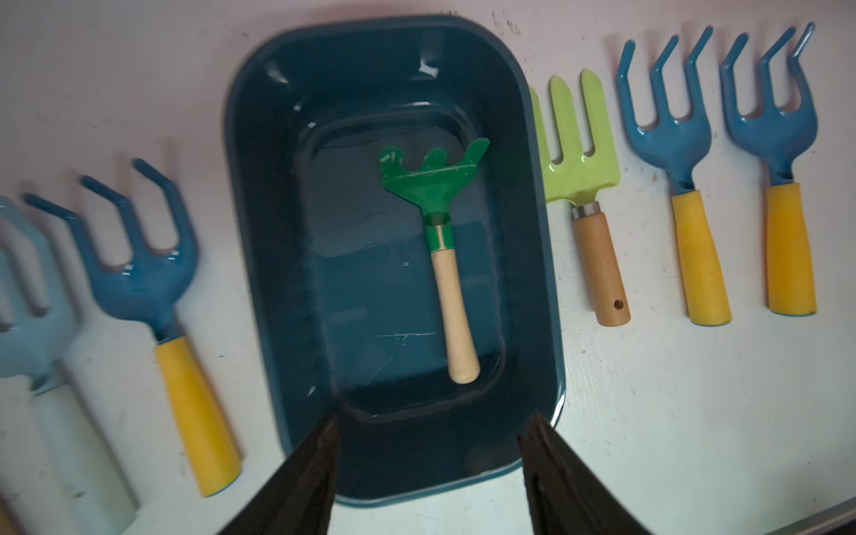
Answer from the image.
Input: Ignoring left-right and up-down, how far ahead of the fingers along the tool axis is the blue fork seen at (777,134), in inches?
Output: Roughly 8.0 inches.
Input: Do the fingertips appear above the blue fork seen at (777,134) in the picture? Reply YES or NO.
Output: NO.
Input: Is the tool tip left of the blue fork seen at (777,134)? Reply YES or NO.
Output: YES.
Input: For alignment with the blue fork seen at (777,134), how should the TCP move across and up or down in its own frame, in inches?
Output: Right: 11.4 inches, up: 2.6 inches.
